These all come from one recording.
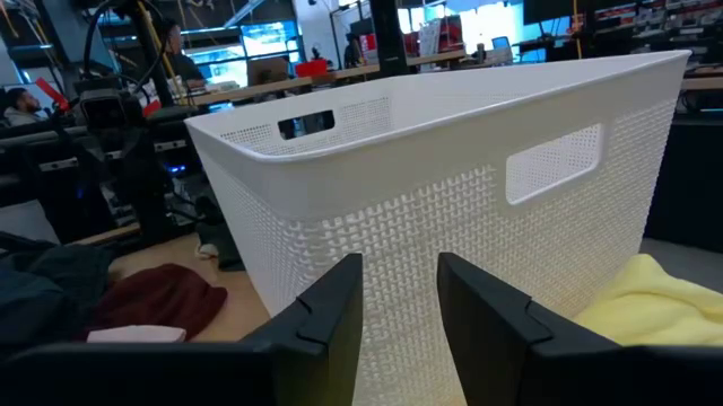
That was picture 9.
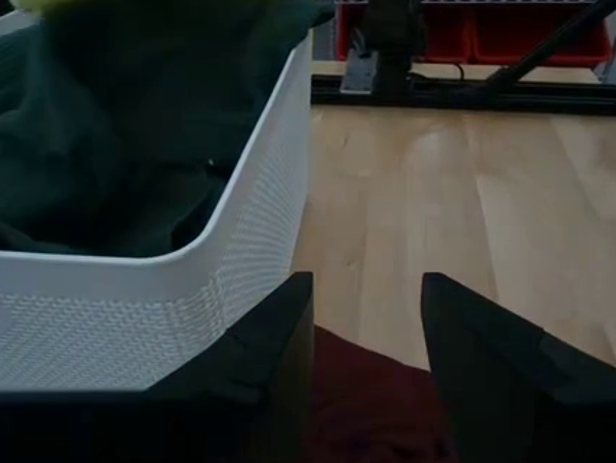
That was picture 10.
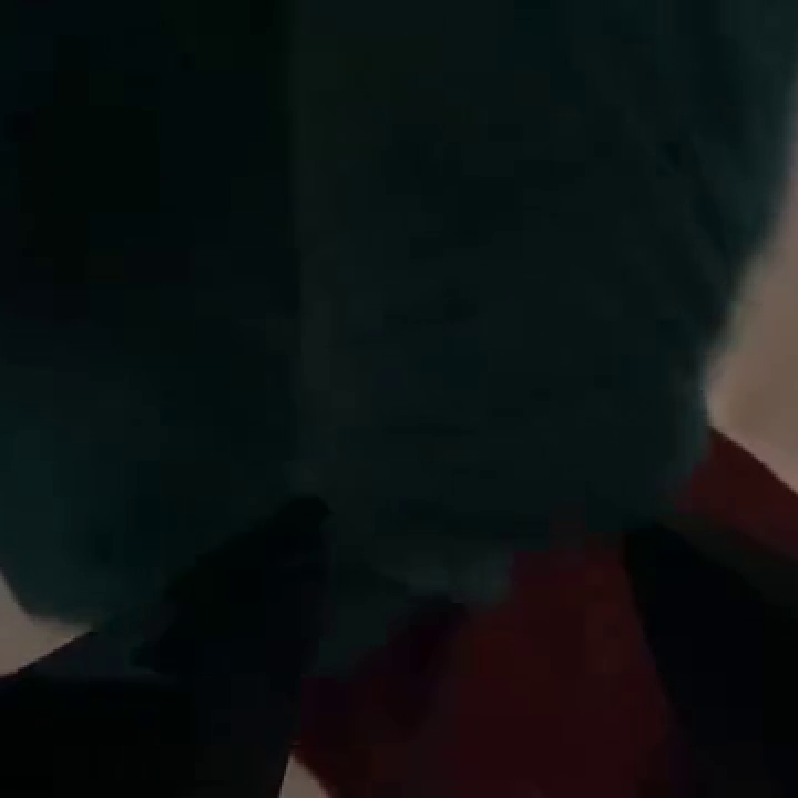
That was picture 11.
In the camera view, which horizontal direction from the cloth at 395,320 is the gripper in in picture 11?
Right.
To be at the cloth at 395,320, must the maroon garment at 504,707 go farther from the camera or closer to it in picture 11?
Closer.
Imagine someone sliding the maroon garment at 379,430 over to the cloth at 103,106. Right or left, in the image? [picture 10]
Left.
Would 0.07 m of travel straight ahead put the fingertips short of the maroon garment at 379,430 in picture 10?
Yep.
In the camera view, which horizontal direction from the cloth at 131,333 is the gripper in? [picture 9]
Right.
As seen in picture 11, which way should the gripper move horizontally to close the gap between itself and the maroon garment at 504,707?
Right.
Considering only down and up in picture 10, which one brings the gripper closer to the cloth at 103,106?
Up.
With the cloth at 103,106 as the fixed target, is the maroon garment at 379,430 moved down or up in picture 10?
Up.
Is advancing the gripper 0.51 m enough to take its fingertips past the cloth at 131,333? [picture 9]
Yep.
